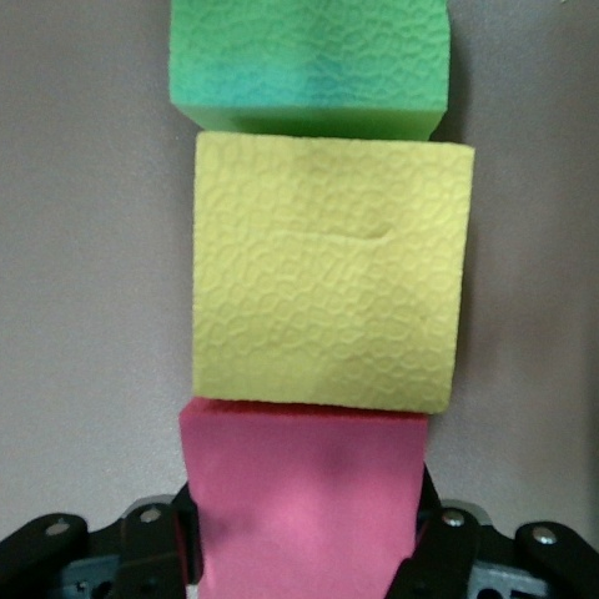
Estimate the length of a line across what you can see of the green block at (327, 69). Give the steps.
True span ≈ 5.9 cm
Edge pixels: (170, 69), (448, 69)
Span in pixels = 448 - 170 = 278 px
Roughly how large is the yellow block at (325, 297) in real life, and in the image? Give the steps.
True span ≈ 6.0 cm
Edge pixels: (318, 404), (336, 138)
Span in pixels = √((336 - 318)² + (404 - 138)²) = 267 px
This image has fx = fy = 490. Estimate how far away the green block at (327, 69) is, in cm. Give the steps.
Distance from the camera = focal length · true span / span in pixels = 490 · 5.9 / 278 = 10.4 cm
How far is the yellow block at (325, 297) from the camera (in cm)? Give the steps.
Distance from the camera = focal length · true span / span in pixels = 490 · 6.0 / 267 = 11.0 cm
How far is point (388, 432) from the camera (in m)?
0.112
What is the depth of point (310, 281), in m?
0.109
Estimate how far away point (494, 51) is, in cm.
15.4
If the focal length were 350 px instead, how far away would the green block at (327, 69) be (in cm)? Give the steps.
Distance from the camera = focal length · true span / span in pixels = 350 · 5.9 / 278 = 7.4 cm
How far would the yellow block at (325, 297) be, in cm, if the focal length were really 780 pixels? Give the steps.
Distance from the camera = focal length · true span / span in pixels = 780 · 6.0 / 267 = 17.5 cm
